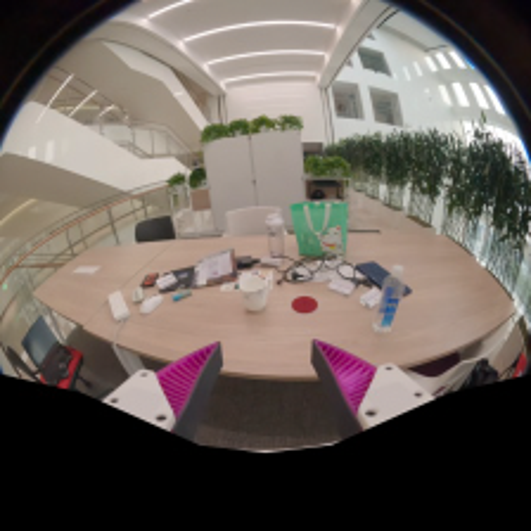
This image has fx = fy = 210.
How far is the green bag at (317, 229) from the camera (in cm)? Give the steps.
Real span ≈ 25.0 cm
Endpoints: (295, 229), (347, 229)
Span in pixels = 347 - 295 = 52 px
Depth = focal length · real span / span in pixels = 210 · 25.0 / 52 = 101.0 cm
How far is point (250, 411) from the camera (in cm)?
127.9
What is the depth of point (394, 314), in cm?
49.0
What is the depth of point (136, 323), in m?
0.65
